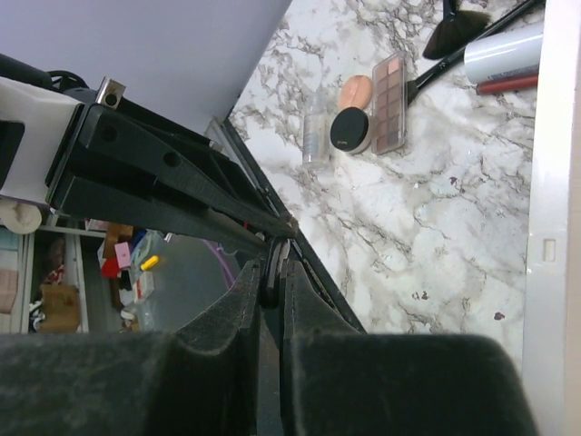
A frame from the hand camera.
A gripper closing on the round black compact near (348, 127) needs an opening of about 61 mm.
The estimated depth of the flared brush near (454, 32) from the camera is 418 mm.
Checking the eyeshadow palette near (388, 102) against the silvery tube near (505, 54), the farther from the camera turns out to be the eyeshadow palette.
